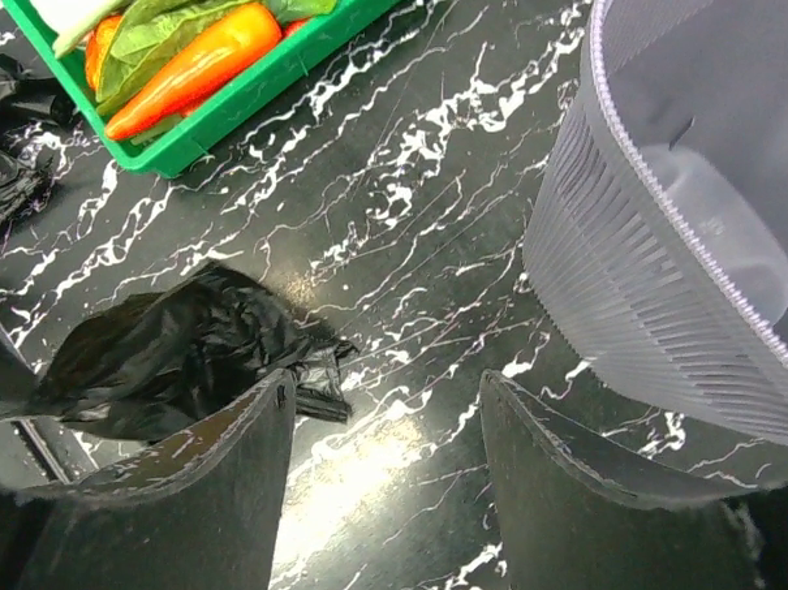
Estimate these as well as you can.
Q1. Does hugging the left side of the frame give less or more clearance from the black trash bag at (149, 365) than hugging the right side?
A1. less

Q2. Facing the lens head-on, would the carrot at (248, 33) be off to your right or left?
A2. right

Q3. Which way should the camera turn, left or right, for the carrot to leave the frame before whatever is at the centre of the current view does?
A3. right

